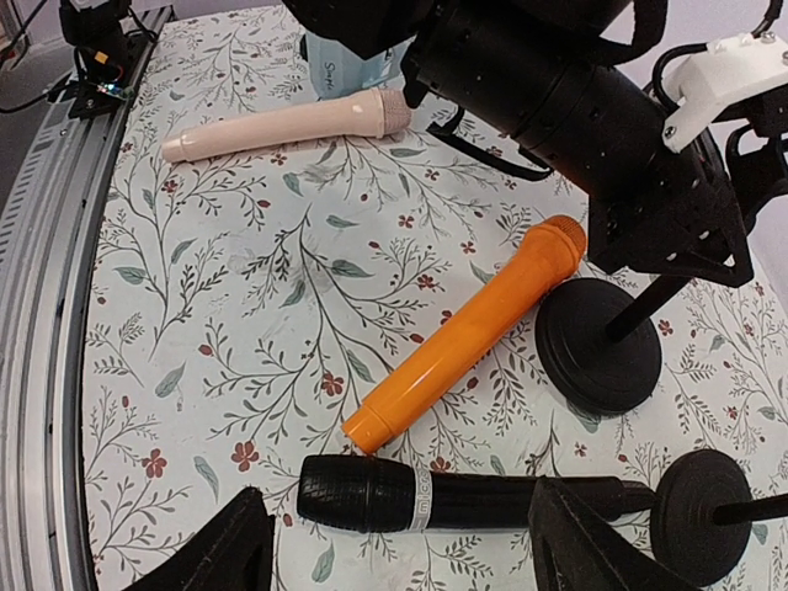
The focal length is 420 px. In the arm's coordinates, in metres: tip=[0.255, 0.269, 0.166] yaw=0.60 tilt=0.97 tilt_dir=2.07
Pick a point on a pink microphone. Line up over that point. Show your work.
Pink microphone: pixel (371, 113)
Where the gripper would land: (371, 510)
Error right in the picture ≈ -0.002 m
Error up in the picture ≈ 0.312 m
Picture right, in the arm's axes = (cos(yaw), sin(yaw)) = (cos(0.60), sin(0.60)) = (0.825, 0.565)
Picture up, in the arm's axes = (-sin(yaw), cos(yaw)) = (-0.565, 0.825)
Move = error right × picture right + error up × picture up = -0.002 × (0.825, 0.565) + 0.312 × (-0.565, 0.825) = (-0.178, 0.256) m
Target = tip + move = (0.255, 0.269) + (-0.178, 0.256) = (0.077, 0.525) m
Distance to move = √((-0.178)² + 0.256²) = 0.312 m
Lined up before the move (within 0.02 m)? 0.312 ≥ 0.02, so no
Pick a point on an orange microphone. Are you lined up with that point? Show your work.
Orange microphone: pixel (554, 245)
Where the gripper would land: (371, 510)
Error right in the picture ≈ 0.133 m
Error up in the picture ≈ 0.171 m
Picture right, in the arm's axes = (cos(yaw), sin(yaw)) = (cos(0.60), sin(0.60)) = (0.825, 0.565)
Picture up, in the arm's axes = (-sin(yaw), cos(yaw)) = (-0.565, 0.825)
Move = error right × picture right + error up × picture up = 0.133 × (0.825, 0.565) + 0.171 × (-0.565, 0.825) = (0.013, 0.216) m
Target = tip + move = (0.255, 0.269) + (0.013, 0.216) = (0.268, 0.485) m
Distance to move = √(0.013² + 0.216²) = 0.216 m
Lined up (within 0.02 m)? 0.216 ≥ 0.02, so no
